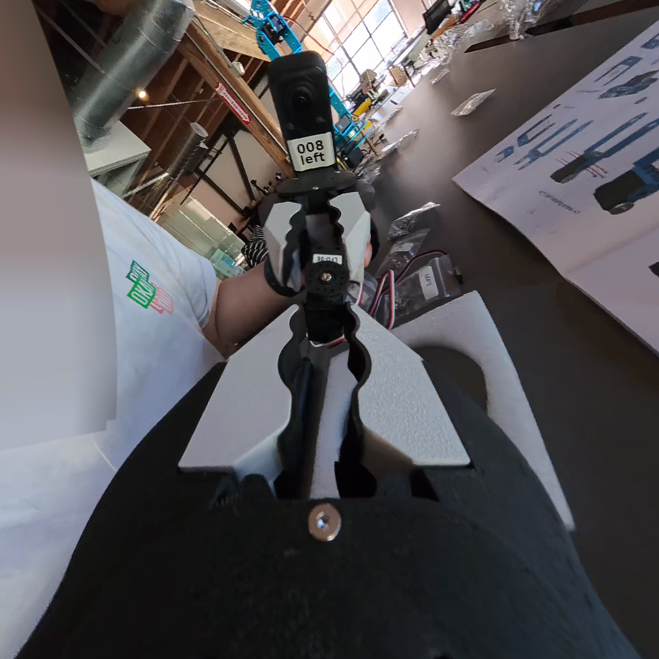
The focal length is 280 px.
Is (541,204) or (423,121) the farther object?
(423,121)

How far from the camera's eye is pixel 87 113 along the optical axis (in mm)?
2606

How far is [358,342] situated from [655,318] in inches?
4.59

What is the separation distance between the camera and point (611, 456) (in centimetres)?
9.5

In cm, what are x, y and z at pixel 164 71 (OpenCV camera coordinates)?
(-256.0, -399.5, 428.2)

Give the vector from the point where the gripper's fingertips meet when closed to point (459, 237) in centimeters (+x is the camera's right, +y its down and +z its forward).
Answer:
(10.8, -6.3, 7.4)

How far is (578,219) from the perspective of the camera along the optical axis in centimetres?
15.1

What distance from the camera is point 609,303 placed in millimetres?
122

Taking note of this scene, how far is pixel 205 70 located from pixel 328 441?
431.3cm

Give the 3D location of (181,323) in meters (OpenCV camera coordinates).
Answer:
(-0.181, -0.007, 0.336)

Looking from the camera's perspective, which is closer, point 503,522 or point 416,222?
point 503,522

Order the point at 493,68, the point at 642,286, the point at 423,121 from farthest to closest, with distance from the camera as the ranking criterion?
the point at 423,121 > the point at 493,68 > the point at 642,286

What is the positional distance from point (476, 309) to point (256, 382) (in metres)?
0.129

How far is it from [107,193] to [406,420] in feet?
1.344

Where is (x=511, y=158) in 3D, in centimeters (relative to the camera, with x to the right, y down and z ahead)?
(15.9, -15.0, 24.2)

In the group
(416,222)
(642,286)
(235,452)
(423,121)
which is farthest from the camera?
(423,121)

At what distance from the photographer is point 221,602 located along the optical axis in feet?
0.135

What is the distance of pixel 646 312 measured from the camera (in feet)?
0.363

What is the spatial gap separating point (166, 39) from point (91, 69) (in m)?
0.726

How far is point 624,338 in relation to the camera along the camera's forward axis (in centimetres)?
11.2

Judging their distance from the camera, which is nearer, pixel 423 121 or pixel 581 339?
pixel 581 339

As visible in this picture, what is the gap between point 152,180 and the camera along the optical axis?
15.318 feet

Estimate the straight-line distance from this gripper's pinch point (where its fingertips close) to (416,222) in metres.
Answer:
0.194

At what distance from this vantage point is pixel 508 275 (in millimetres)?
170

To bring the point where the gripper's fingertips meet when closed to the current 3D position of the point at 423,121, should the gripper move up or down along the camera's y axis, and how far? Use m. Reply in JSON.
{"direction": "up", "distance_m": 0.371}

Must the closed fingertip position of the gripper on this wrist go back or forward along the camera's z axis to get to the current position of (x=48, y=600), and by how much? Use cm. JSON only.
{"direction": "forward", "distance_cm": 2.5}

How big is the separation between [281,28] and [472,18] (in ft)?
9.510
